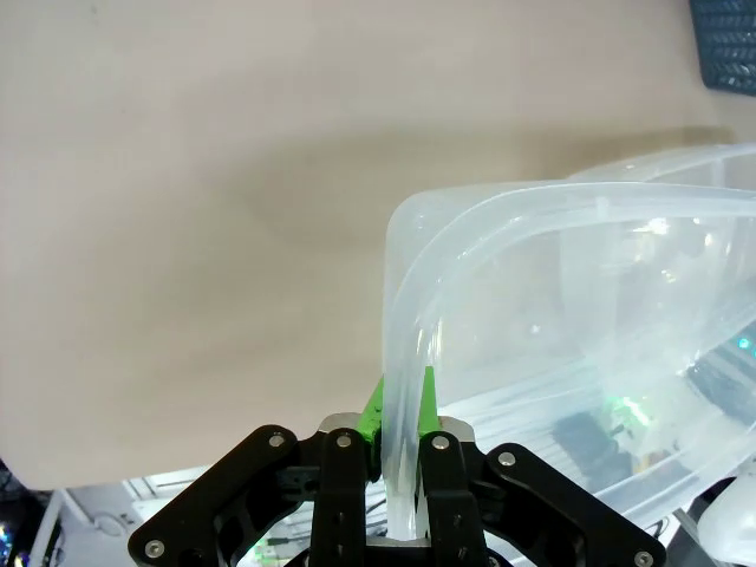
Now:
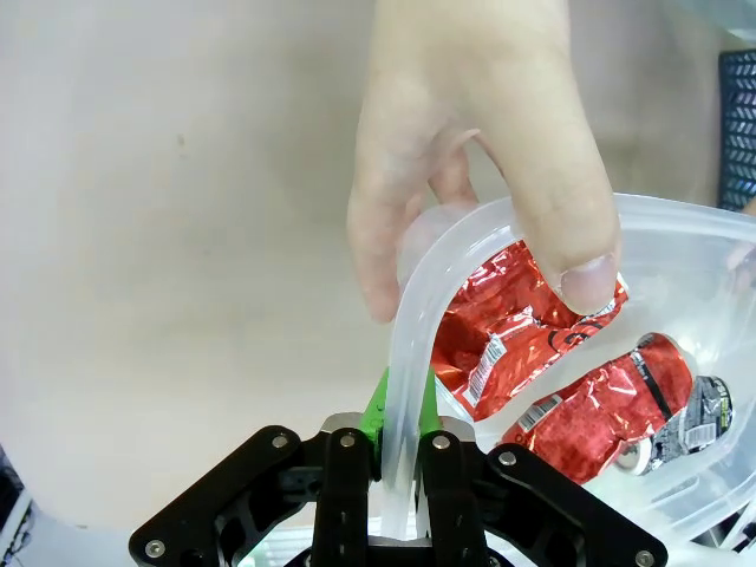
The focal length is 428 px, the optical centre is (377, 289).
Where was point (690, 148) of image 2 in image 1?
out of view
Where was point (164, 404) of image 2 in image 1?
[104, 304]
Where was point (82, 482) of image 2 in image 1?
[45, 431]
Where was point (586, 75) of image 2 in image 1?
out of view
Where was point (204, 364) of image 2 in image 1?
[137, 241]
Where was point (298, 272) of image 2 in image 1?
[220, 109]
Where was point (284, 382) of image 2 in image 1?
[226, 246]
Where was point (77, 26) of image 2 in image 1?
out of view
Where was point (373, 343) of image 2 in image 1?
[320, 179]
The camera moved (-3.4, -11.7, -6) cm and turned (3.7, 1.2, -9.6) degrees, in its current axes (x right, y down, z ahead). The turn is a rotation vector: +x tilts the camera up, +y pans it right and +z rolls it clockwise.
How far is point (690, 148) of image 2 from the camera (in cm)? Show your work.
Match in image 1: out of view, so can't triangulate
Estimated depth: about 36.8 cm
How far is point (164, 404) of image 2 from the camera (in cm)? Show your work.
Match in image 1: (104, 304)
Lens distortion: too large to triangulate
Estimated depth: about 36.5 cm
